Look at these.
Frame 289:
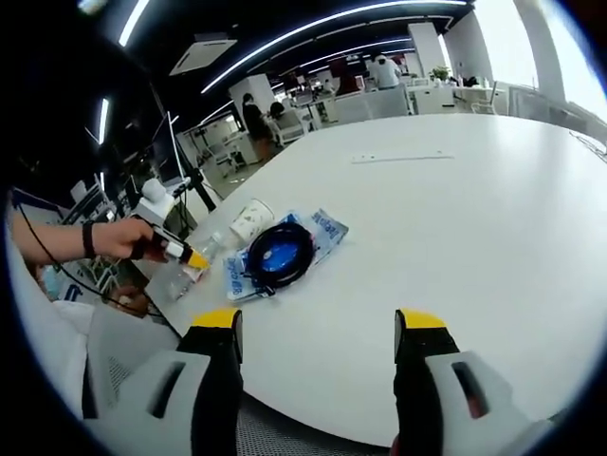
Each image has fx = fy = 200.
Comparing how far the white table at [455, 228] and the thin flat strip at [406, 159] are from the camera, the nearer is the white table.
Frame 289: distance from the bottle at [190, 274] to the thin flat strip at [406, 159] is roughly 587 mm
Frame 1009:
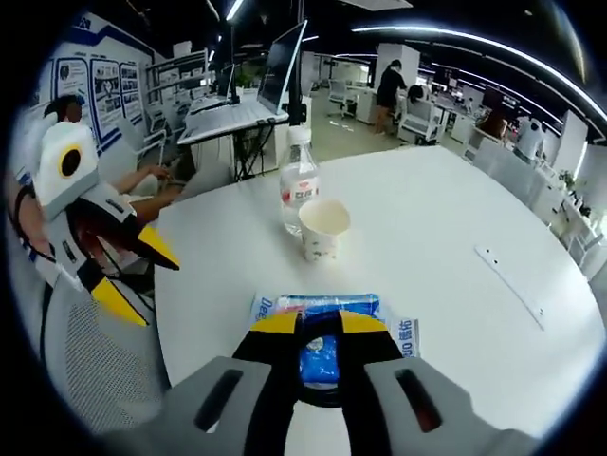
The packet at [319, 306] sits 228 mm from the camera.
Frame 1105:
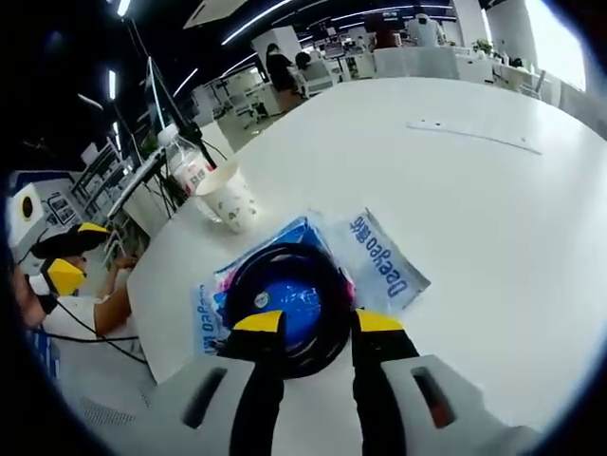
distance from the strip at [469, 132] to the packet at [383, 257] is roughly 323 mm
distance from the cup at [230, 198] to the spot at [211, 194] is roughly 24 mm
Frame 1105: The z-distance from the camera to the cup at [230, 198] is 222 mm.
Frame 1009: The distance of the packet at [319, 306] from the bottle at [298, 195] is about 154 mm.
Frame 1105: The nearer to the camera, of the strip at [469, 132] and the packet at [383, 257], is the packet.
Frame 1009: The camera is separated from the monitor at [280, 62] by 393 mm.
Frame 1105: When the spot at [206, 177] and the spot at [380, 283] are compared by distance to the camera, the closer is the spot at [380, 283].
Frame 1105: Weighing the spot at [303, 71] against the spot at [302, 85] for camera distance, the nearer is the spot at [303, 71].
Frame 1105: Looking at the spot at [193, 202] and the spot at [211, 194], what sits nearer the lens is the spot at [211, 194].
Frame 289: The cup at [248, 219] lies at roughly 383 mm from the camera.
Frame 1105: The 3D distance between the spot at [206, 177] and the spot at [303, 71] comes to 2858 mm.
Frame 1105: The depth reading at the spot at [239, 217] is 245 mm.
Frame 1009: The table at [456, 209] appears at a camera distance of 430 mm.
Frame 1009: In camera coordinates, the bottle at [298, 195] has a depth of 284 mm.
